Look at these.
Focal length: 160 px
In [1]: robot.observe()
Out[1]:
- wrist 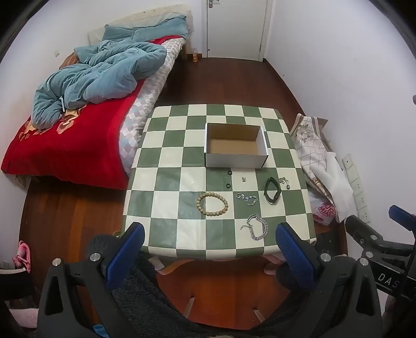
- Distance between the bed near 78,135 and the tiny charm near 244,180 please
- approx. 69.9 cm
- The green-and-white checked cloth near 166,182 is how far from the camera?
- approx. 46.2 cm
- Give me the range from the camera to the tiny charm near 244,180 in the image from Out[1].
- approx. 46.4 cm
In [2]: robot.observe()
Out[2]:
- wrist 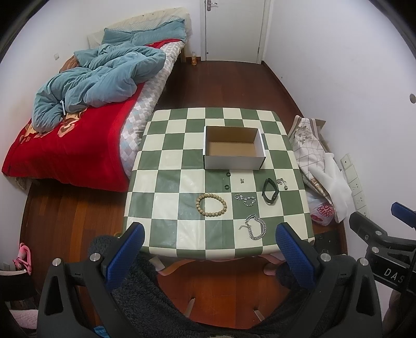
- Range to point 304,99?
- approx. 115.1 cm
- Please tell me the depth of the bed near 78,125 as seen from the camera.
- approx. 56.5 cm
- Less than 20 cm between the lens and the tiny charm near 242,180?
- no
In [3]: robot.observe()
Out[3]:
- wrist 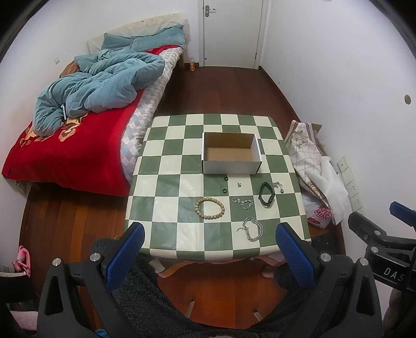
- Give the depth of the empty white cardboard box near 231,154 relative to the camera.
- approx. 56.0 cm
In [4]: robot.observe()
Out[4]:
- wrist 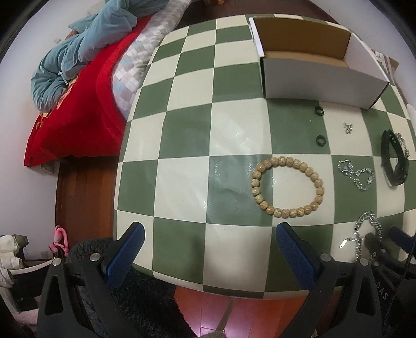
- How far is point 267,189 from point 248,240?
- approx. 6.1 cm
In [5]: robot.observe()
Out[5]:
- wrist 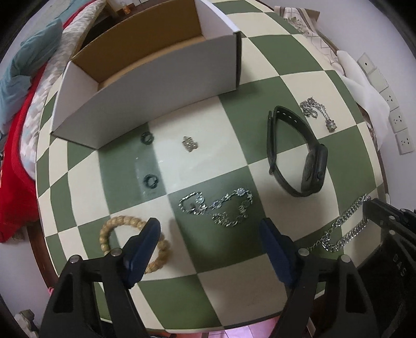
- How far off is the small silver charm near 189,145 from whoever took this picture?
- approx. 14.0 cm
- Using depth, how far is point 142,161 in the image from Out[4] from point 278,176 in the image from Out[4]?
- approx. 18.9 cm
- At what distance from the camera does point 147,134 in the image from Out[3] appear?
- approx. 61.5 cm
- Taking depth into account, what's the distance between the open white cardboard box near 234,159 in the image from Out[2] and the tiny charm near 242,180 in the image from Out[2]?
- approx. 7.2 cm
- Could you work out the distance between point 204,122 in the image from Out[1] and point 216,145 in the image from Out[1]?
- approx. 11.9 cm
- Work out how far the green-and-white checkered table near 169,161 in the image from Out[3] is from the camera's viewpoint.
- approx. 54.3 cm
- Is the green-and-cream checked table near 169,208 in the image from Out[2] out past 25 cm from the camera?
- yes
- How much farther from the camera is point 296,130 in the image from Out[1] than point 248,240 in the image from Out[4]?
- 70.0 cm
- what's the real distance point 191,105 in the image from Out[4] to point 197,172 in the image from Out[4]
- approx. 10.3 cm
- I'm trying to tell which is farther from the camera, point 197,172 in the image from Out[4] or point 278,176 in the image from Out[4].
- point 197,172 in the image from Out[4]
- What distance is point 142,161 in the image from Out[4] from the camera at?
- approx. 22.7 cm
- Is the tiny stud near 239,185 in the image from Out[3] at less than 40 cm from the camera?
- no
